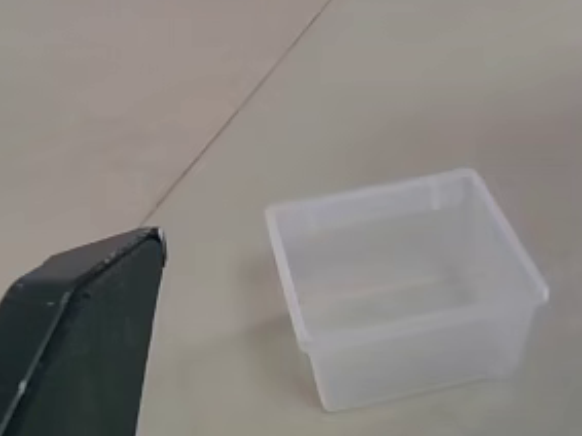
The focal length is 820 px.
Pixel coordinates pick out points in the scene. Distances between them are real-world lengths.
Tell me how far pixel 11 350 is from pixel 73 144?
1.329 feet

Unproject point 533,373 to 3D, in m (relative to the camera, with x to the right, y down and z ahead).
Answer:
(0.089, 0.057, 0.293)

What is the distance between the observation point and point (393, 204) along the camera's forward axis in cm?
33.5

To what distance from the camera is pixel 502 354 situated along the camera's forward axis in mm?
285

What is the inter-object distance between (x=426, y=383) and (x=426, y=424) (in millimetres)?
15

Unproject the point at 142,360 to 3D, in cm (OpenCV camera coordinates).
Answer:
(-1.7, 1.6, 9.3)

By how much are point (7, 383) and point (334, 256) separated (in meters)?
0.277

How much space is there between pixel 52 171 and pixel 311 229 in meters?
0.166

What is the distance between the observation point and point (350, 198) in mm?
336

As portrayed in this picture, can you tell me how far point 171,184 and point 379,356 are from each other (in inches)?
7.16

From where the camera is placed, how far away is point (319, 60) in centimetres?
53.0

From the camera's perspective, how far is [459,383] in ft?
0.951

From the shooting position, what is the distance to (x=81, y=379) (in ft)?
0.243

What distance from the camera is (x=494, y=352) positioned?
0.284 metres

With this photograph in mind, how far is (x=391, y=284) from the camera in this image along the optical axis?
328mm

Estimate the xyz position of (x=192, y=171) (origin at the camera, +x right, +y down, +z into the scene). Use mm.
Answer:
(-51, -24, 431)

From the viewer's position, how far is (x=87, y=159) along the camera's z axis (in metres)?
0.445

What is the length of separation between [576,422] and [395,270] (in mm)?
95
